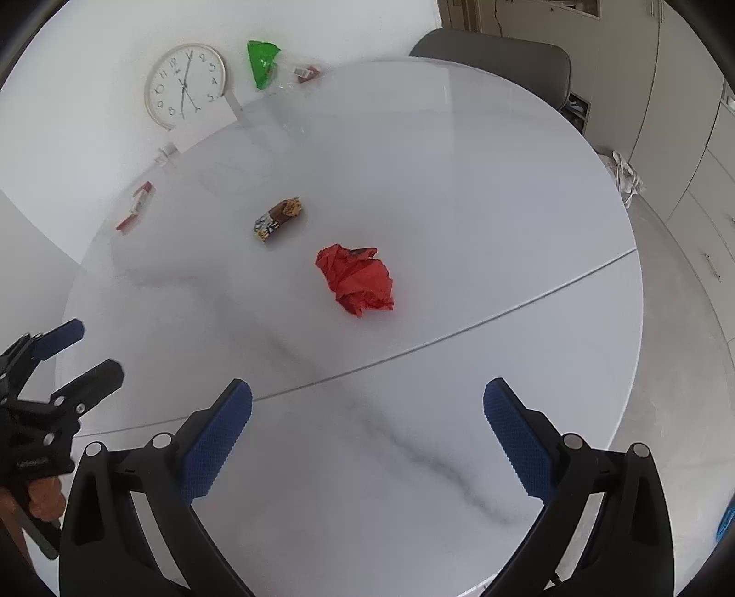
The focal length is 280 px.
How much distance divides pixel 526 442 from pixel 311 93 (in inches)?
28.65

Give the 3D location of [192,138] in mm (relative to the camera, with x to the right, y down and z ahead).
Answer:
(-469, -439, 557)

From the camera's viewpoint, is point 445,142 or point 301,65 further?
point 301,65

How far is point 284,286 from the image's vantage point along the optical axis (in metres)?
0.28

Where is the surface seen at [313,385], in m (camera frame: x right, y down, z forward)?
(-0.043, 0.068, 0.223)

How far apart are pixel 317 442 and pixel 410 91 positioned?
0.58 metres

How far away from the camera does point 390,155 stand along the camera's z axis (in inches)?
13.20

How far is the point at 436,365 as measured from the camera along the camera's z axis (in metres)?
0.21

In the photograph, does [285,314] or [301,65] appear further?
[301,65]

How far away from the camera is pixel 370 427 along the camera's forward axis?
0.20 meters

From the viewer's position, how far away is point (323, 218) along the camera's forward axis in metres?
0.31

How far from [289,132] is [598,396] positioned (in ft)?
1.90

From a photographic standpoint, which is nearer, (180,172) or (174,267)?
(174,267)

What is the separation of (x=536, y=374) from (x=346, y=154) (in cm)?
35.4

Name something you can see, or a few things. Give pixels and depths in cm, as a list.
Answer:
- round tabletop (459, 152): 31.3 cm
- snack wrapper (278, 219): 29.9 cm
- crumpled red paper (357, 284): 21.1 cm

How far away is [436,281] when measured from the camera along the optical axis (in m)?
0.24

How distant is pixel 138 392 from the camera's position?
0.26m

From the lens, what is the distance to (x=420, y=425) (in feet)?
0.63
